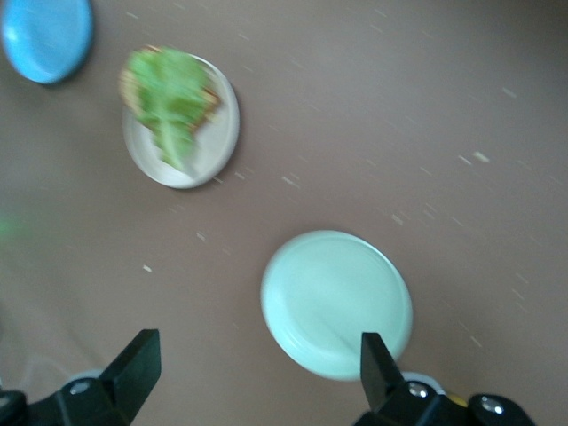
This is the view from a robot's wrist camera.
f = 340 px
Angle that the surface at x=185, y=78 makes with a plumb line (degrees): 59
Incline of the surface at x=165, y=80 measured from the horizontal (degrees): 9
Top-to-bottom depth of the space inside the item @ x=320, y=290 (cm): 2.1
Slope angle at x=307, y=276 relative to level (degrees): 5
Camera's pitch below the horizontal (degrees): 70
